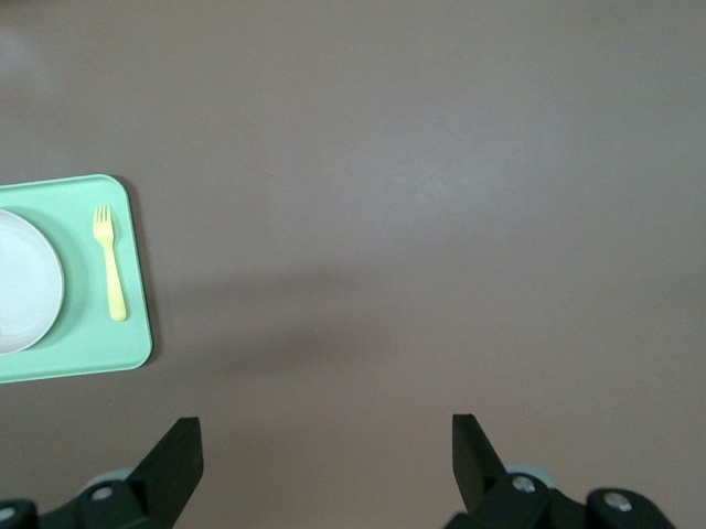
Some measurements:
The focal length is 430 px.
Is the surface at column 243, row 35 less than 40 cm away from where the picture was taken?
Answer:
no
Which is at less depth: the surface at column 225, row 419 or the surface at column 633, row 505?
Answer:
the surface at column 633, row 505
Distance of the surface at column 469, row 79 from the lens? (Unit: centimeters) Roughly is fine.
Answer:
about 55 cm
